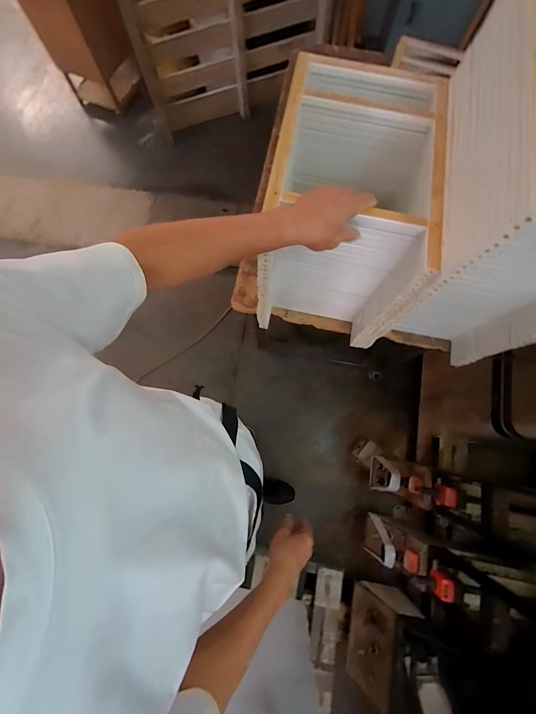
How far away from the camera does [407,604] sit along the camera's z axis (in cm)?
107.8

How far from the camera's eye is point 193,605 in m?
0.241

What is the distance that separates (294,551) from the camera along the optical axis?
0.517 meters

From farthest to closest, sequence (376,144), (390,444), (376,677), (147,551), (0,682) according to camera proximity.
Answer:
(390,444) → (376,677) → (376,144) → (147,551) → (0,682)

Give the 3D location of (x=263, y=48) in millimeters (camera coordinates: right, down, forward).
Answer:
(-30, -1907, 1814)

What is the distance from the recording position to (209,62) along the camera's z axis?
1.814 meters

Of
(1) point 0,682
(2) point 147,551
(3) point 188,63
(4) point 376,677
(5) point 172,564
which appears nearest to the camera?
(1) point 0,682

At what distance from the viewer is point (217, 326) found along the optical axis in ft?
5.085

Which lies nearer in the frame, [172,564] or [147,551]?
[147,551]

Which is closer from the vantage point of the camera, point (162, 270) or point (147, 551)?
point (147, 551)

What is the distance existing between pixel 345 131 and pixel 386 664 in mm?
1551

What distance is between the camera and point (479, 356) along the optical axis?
28.74 inches

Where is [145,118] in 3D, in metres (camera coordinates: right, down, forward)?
(-0.917, -1.787, 2.196)

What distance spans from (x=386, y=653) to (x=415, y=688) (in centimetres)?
12.9

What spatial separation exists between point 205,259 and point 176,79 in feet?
7.444

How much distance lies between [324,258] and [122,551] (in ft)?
1.808

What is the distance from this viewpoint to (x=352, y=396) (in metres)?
1.505

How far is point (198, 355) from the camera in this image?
61.34 inches

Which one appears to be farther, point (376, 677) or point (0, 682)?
point (376, 677)

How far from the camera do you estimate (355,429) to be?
1482 mm

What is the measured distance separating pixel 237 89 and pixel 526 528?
274.1 centimetres

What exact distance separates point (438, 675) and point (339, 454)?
775 millimetres

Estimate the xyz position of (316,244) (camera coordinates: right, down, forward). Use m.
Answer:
(0.070, -0.163, 0.426)
